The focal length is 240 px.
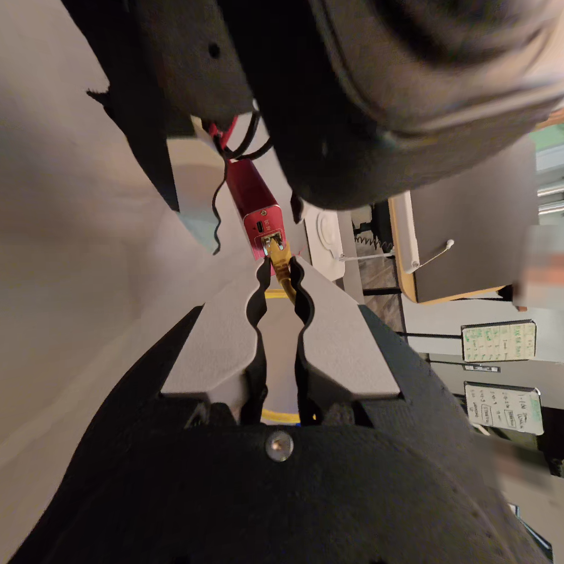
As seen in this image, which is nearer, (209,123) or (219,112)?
(219,112)

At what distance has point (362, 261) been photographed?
2955mm

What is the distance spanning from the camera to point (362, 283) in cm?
287.5

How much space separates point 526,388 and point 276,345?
5.672 ft

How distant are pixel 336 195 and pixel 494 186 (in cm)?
55.4

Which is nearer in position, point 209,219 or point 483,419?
point 209,219

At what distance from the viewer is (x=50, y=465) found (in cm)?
15.6

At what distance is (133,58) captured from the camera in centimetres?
7.2

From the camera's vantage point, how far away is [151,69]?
2.94 inches

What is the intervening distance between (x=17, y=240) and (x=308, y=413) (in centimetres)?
35.9

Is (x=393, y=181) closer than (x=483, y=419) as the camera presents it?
Yes

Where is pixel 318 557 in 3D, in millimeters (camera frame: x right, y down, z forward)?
(6, 43, 37)

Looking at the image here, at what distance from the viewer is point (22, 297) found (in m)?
0.15

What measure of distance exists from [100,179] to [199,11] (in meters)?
0.18

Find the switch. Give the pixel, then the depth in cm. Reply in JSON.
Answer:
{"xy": [256, 207], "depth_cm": 14.1}

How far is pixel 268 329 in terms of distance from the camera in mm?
347

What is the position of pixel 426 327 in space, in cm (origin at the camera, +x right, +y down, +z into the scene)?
(261.0, 83.0, 427.0)

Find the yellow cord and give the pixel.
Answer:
[287, 287]

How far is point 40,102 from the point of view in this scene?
17.1 centimetres
